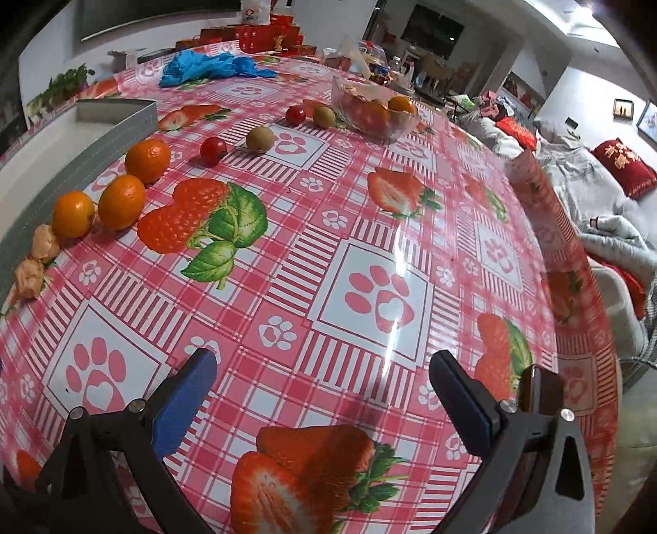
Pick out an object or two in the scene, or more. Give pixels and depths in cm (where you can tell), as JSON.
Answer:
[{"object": "tomato", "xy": [214, 149], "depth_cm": 16.7}, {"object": "blue cloth", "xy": [205, 66]}, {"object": "kiwi", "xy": [259, 138], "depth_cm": 18.4}]

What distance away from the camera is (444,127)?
0.419 m

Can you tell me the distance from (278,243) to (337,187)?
0.266 ft

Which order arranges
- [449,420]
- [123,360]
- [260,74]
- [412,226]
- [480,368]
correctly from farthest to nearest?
[260,74], [412,226], [480,368], [449,420], [123,360]

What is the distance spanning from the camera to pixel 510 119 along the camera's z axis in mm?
1481

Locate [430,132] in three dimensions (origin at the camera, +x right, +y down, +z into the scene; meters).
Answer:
(0.192, -0.263, 0.362)

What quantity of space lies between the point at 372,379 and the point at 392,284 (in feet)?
0.212

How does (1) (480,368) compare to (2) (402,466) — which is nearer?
(2) (402,466)

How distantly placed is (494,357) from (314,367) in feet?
0.457

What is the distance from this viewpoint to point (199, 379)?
89mm

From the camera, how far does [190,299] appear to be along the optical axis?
0.122 meters

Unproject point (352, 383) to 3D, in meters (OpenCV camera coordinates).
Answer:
(0.015, 0.053, 0.121)

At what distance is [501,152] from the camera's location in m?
1.168

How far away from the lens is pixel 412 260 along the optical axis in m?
0.177

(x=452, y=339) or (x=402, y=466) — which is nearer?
(x=402, y=466)

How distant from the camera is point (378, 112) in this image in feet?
0.766

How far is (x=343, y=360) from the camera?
0.127 metres
